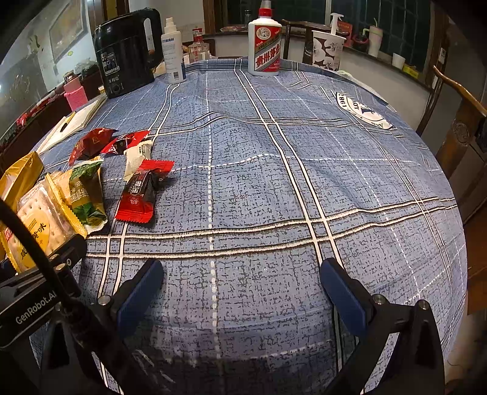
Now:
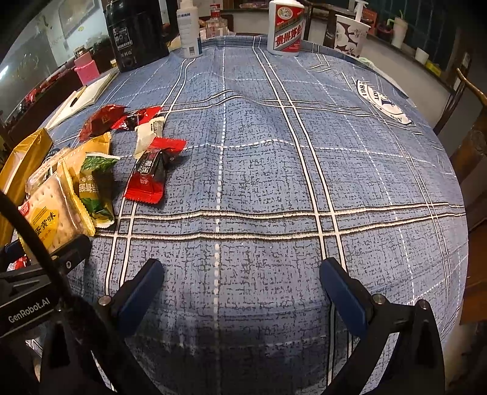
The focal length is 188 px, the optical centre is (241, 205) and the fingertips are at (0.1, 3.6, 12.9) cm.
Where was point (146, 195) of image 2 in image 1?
[136, 215]
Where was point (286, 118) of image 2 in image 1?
[270, 134]
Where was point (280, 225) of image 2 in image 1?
[273, 235]
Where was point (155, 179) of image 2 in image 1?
[145, 199]
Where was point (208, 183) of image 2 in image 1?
[199, 203]
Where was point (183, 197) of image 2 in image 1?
[174, 217]
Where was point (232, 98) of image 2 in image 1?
[216, 120]
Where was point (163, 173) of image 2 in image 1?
[152, 193]
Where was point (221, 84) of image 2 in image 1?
[205, 106]
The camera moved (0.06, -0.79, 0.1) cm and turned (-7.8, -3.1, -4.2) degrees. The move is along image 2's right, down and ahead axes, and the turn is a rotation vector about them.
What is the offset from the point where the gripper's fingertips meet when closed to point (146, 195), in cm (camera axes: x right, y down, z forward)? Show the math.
Same point in image 1: (136, 215)
Lens distortion: too large to triangulate
Depth by eye ~ 12.8 cm
Right of the camera ~ -7.1 cm
Down from the camera ~ -0.8 cm
Offset = (right, down, depth) - fingertips = (-7.1, -0.8, 12.8) - (0.1, 3.6, 12.9) = (-7.2, -4.4, -0.1) cm
Between the fingers? no
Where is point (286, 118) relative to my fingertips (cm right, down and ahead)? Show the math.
Same point in image 1: (270, 134)
Lens distortion: too large to triangulate
Depth by eye ~ 18.1 cm
Right of the camera ~ 4.8 cm
Down from the camera ~ -9.3 cm
Offset = (right, down, depth) - fingertips = (4.8, -9.3, 18.1) - (0.1, 3.6, 12.9) = (4.7, -12.9, 5.2) cm
Between the fingers? no
